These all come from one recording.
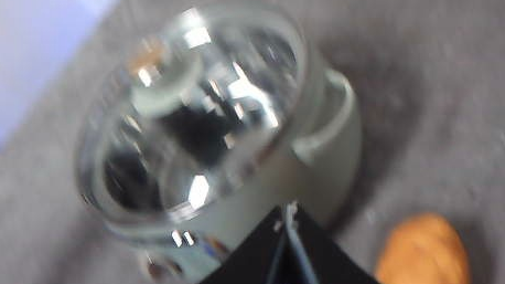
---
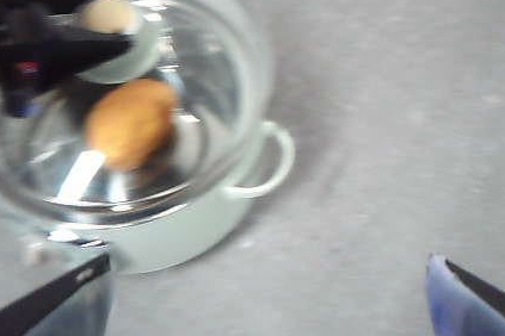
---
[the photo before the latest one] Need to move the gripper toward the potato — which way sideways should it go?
right

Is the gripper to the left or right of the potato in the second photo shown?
right

